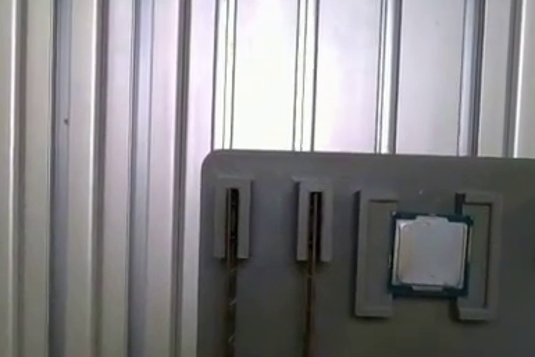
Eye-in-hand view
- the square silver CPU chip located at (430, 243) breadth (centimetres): 3
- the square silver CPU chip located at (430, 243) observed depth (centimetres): 24
